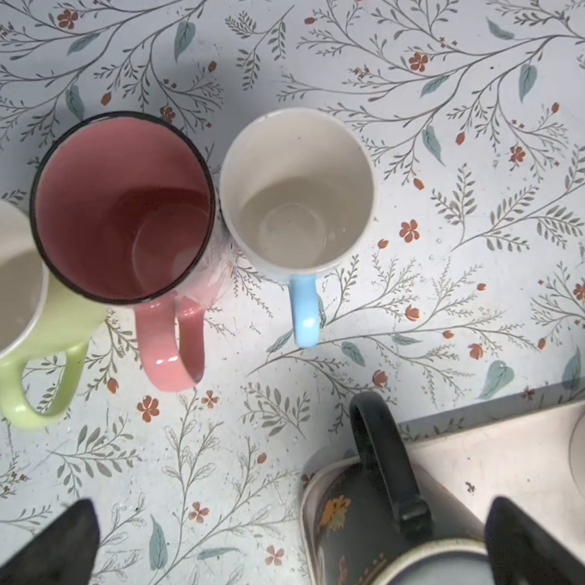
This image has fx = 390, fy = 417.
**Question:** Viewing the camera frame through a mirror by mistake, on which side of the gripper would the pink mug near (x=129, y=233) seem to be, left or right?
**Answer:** Right

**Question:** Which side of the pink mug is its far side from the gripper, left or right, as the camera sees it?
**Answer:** Left

